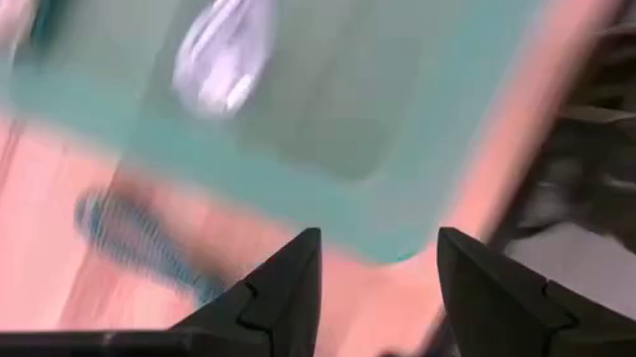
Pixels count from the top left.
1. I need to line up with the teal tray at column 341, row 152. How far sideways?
1.0 centimetres left
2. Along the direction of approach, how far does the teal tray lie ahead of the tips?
8.3 centimetres
